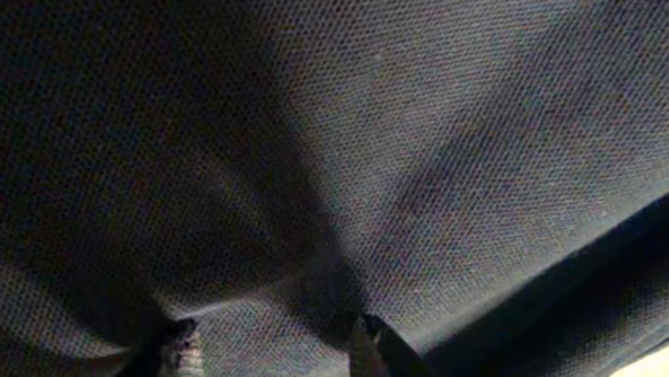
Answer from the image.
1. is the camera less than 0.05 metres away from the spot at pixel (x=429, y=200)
No
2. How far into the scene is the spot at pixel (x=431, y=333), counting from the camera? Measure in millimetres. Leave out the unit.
131
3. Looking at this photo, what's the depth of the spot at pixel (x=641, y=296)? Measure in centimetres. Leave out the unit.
15.3
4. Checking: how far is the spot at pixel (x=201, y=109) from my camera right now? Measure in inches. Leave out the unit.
2.8
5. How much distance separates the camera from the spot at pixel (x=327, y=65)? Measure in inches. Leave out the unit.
3.0
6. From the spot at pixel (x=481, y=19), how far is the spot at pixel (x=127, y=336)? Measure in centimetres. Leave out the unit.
8.1
